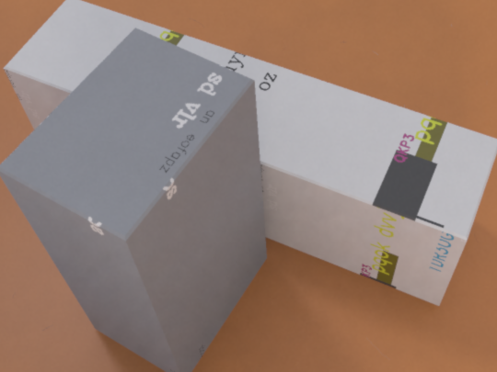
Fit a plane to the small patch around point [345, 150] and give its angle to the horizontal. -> 0 deg
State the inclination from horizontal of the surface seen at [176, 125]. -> 0 deg
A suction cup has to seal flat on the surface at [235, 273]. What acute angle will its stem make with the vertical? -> 90 deg
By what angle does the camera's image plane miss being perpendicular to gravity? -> 33 deg
